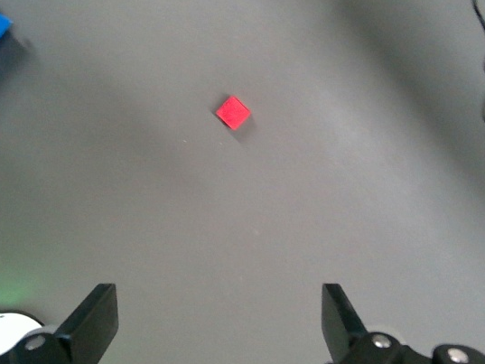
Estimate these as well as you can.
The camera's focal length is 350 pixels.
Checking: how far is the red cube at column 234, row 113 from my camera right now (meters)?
0.53 m
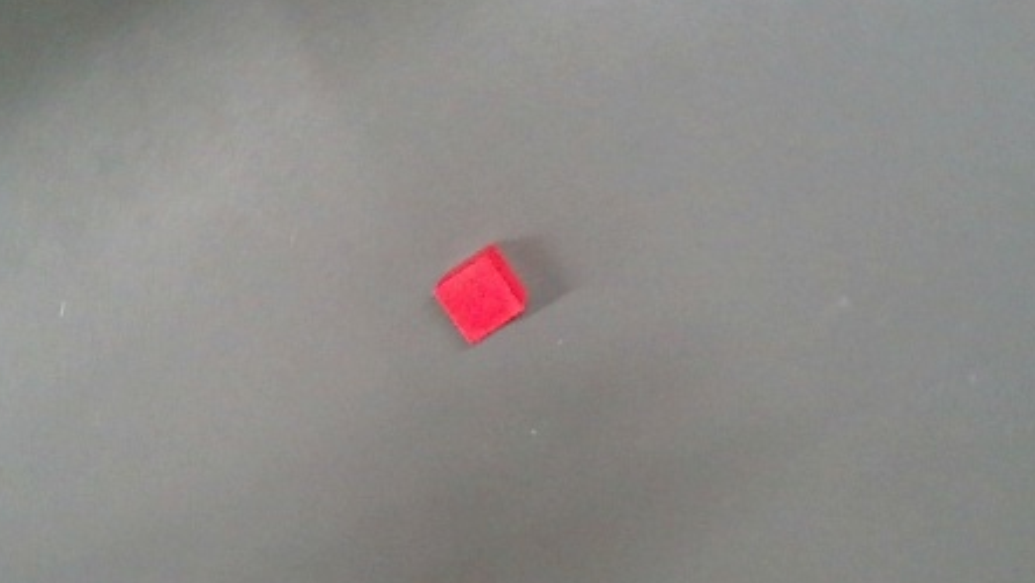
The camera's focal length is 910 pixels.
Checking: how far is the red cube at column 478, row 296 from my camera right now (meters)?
0.49 m
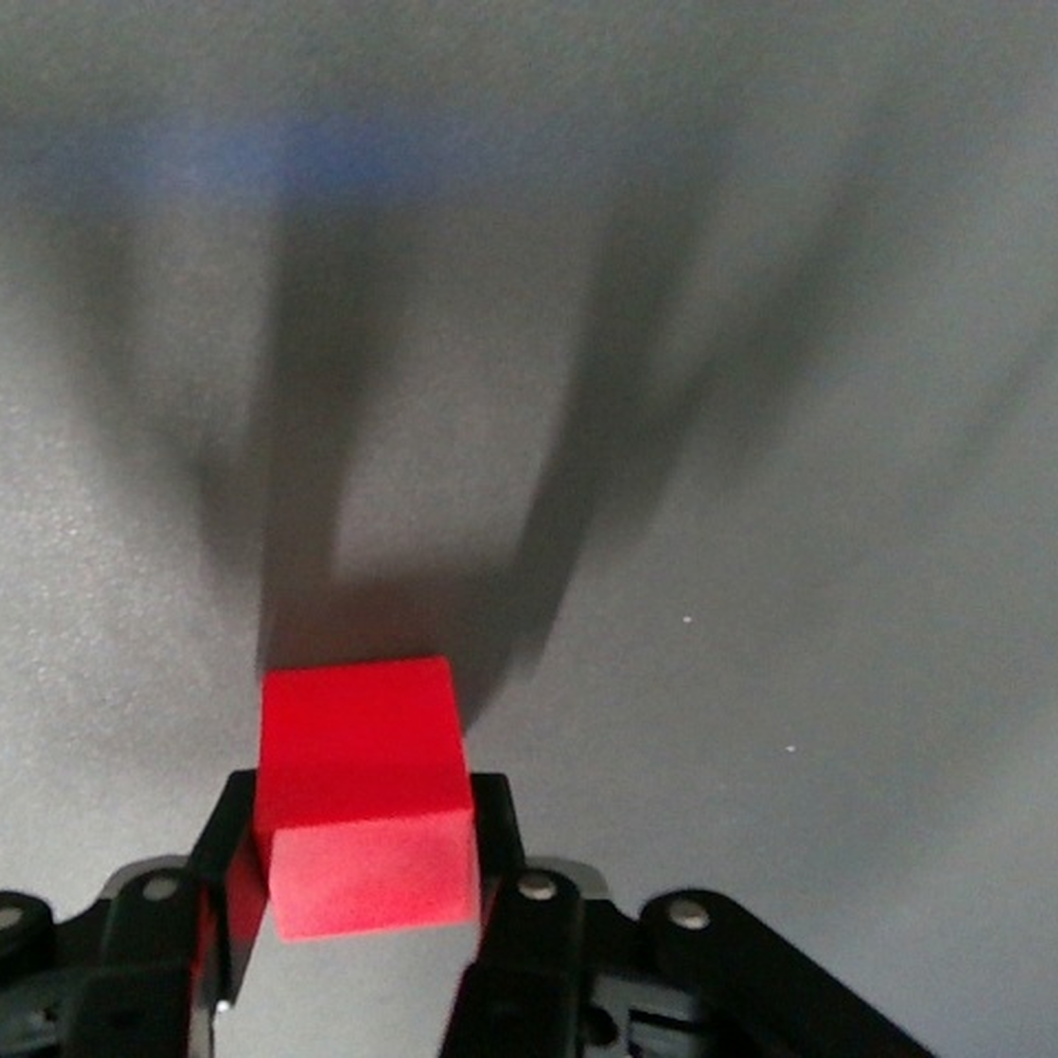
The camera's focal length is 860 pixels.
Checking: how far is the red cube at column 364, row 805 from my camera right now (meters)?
0.13 m
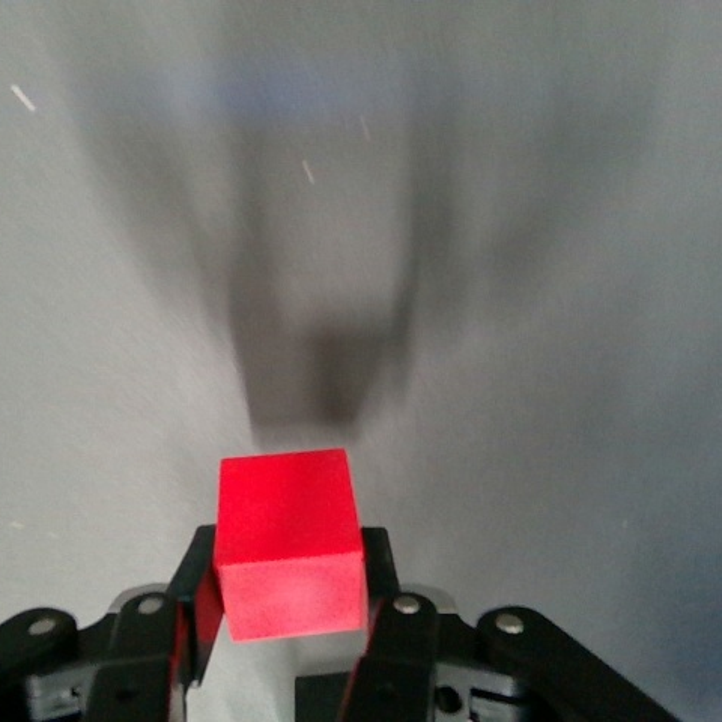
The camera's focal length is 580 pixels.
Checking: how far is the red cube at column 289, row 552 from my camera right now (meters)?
0.13 m
